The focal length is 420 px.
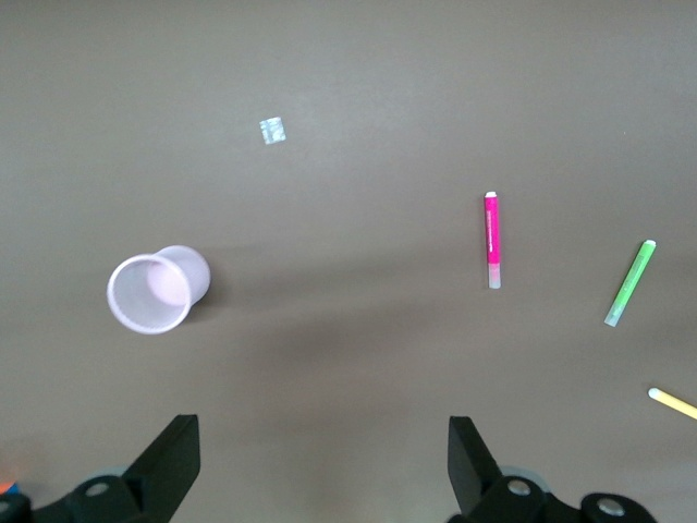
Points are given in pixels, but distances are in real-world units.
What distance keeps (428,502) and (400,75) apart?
24.68 inches

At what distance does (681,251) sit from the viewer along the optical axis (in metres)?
0.594

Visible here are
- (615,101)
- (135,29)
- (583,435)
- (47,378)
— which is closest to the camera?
(135,29)

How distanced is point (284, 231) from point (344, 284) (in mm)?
108

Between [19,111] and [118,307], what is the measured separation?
27.4cm

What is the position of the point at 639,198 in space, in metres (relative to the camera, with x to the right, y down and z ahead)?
(0.396, -0.093, 0.575)

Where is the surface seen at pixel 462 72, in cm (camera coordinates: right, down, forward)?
(13.8, -24.3, 52.6)

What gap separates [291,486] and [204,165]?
0.484 metres

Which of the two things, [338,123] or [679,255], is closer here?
[338,123]

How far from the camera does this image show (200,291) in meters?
0.536

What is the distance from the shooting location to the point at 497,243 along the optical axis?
0.572 m

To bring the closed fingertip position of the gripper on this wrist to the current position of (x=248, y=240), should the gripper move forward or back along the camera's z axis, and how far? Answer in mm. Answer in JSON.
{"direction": "forward", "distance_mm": 391}

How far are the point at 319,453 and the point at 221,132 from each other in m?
0.473

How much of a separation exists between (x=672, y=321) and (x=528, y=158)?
0.335m

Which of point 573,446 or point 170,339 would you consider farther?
point 573,446

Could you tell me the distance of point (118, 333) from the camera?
572 millimetres

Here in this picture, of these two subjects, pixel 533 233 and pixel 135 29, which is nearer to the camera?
pixel 135 29

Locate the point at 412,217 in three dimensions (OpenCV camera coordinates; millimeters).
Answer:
(80, -65, 562)

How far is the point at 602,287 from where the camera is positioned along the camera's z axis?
599mm

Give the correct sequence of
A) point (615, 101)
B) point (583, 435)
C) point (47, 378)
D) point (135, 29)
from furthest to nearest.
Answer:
point (583, 435) > point (47, 378) > point (615, 101) > point (135, 29)

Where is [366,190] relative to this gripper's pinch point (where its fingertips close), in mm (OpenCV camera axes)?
(29, -161, 386)

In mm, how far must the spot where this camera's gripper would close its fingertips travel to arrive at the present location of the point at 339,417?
481

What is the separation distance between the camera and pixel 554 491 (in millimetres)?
669

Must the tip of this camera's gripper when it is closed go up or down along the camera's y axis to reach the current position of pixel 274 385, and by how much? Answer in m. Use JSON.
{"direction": "down", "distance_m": 0.107}

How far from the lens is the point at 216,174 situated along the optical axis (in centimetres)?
53.5

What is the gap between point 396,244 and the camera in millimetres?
568

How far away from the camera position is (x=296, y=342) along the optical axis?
590 millimetres
